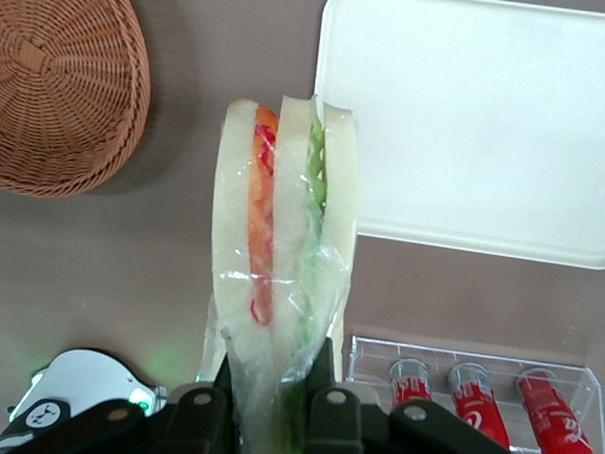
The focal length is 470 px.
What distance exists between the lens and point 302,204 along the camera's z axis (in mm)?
131

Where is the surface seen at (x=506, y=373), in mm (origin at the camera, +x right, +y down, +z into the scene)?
(271, 195, 617)

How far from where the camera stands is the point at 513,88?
0.465 m

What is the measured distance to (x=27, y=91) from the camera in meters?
0.529

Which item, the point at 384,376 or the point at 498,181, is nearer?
the point at 498,181

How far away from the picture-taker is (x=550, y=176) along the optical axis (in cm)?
49.7

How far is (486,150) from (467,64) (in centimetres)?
9.3

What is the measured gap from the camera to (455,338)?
0.605 meters

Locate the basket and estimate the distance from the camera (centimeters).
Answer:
(32, 47), 50.7 centimeters

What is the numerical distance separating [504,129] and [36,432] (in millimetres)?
634

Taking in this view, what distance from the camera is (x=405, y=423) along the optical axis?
4.18 inches

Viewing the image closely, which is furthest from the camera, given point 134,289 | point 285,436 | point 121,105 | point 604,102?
point 134,289

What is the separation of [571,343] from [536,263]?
5.07 inches

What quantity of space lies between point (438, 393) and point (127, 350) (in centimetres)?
44.4

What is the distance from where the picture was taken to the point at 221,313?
12.8 centimetres

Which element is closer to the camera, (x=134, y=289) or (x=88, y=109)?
(x=88, y=109)

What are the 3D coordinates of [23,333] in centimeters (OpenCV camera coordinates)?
(-40.7, 15.6, 70.0)

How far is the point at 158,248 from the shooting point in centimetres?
60.6

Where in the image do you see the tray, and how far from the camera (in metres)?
(507, 133), 0.484 metres
